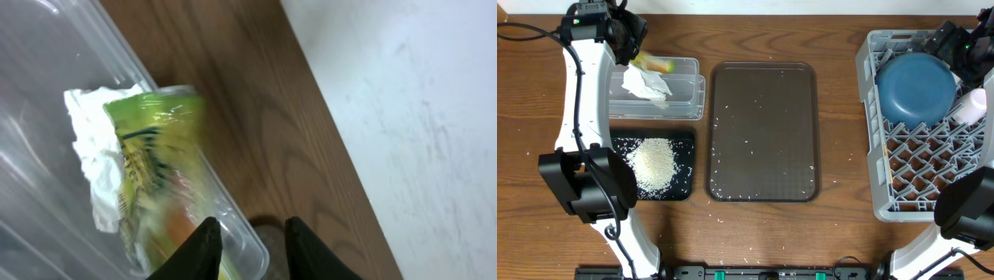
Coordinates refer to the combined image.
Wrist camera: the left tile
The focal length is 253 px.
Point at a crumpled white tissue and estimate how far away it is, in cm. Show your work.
Pixel: (89, 148)
Edges: (102, 87), (112, 233)
Size in pixels = √((112 − 102)² + (233 − 87)²) = 146 px
Real size ≈ 13.6 cm
Distance = focal length × real size / size in pixels = 253 × 13.6 / 146 = 23.6 cm
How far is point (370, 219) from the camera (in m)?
0.476
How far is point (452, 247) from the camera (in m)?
0.379
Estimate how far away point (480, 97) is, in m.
0.229
